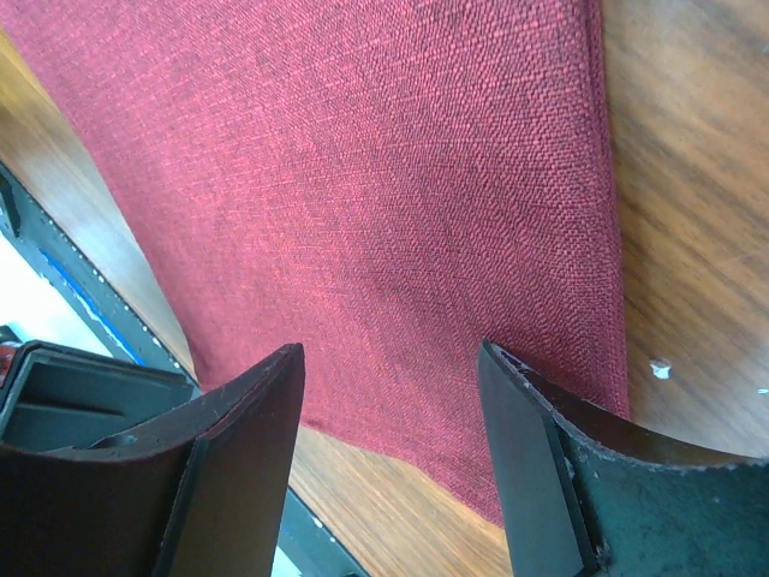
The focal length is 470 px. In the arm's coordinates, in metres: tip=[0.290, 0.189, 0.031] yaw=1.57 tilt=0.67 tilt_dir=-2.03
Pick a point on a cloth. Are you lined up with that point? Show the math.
Cloth: at (367, 180)
Going straight down, the gripper lands at: (422, 323)
Gap right in the picture ≈ -0.022 m
Gap up in the picture ≈ 0.046 m
Picture right, in the arm's axes = (cos(yaw), sin(yaw)) = (cos(1.57), sin(1.57)) = (0.001, 1.000)
Picture up, in the arm's axes = (-sin(yaw), cos(yaw)) = (-1.000, 0.001)
Move = gap right * picture right + gap up * picture up = -0.022 * (0.001, 1.000) + 0.046 * (-1.000, 0.001) = (-0.046, -0.022) m
Goal = tip + move = (0.290, 0.189) + (-0.046, -0.022) = (0.244, 0.167) m
Length of the move = sqrt((-0.046)^2 + (-0.022)^2) = 0.051 m
Lined up (within 0.02 m)? 0.051 >= 0.02, so no
